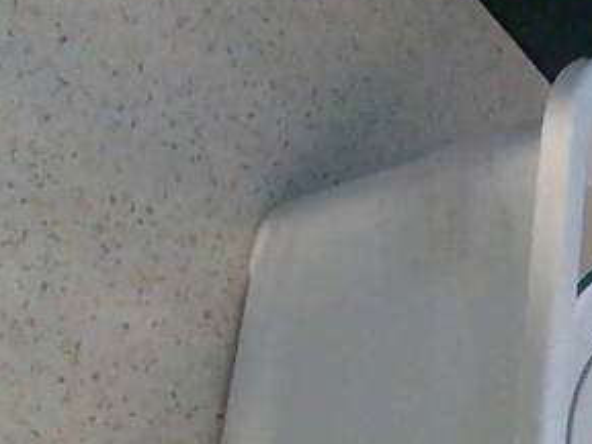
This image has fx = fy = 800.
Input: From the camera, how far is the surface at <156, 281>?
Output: Roughly 34 centimeters
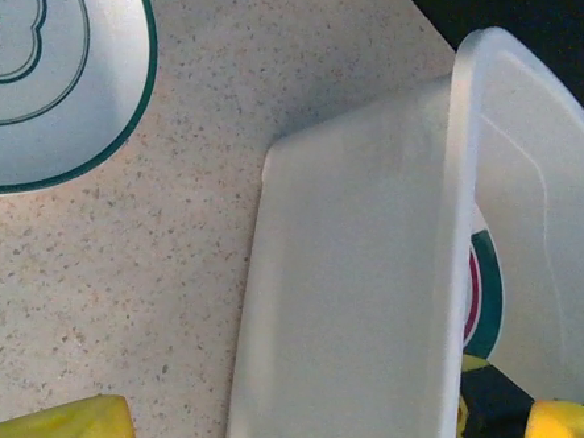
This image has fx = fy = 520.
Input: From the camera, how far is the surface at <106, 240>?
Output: Roughly 30 centimeters
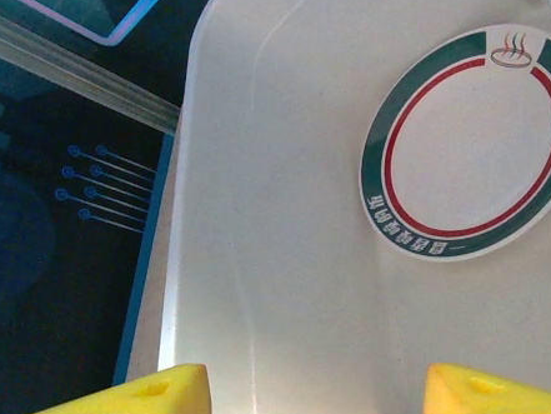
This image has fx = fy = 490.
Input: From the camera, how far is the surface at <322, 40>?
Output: Roughly 39 centimeters
